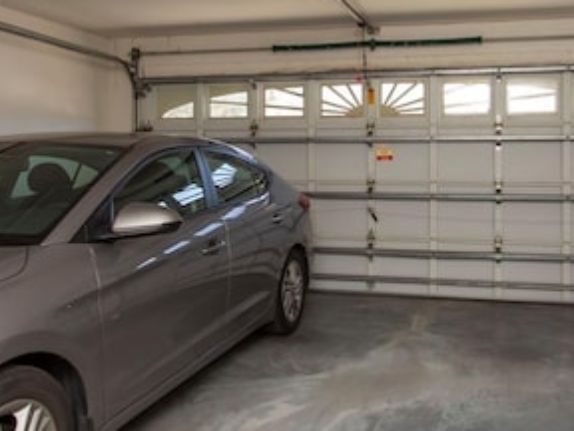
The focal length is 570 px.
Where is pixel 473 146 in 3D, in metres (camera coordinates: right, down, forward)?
(1.85, -0.69, 5.41)

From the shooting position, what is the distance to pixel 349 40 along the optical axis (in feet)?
18.9

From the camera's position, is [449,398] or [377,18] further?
[377,18]

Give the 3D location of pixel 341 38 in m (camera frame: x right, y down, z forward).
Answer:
(0.59, -1.87, 5.82)

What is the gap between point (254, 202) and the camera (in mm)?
3788

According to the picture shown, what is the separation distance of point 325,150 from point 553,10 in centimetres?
258

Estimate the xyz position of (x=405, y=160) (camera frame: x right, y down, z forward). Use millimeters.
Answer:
(1219, -567, 5644)

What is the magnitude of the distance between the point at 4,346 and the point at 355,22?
455cm

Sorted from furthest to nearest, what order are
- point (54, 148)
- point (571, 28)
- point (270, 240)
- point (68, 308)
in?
point (571, 28) → point (270, 240) → point (54, 148) → point (68, 308)

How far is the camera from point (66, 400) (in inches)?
88.1

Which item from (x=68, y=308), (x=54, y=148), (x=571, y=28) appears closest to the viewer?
(x=68, y=308)

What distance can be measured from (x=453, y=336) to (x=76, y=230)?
3.05 meters

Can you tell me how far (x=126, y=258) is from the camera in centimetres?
250

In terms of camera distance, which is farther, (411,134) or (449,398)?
(411,134)

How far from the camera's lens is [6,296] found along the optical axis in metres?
1.98

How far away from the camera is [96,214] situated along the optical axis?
8.09 ft

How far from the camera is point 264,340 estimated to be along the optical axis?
4.32m

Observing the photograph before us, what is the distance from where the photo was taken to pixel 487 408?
3.10 metres

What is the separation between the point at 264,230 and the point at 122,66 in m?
3.75

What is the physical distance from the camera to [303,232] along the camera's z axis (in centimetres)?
455

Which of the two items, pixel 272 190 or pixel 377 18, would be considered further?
pixel 377 18

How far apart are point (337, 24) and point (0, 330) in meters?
4.59

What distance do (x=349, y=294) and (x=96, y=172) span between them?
3.67 metres
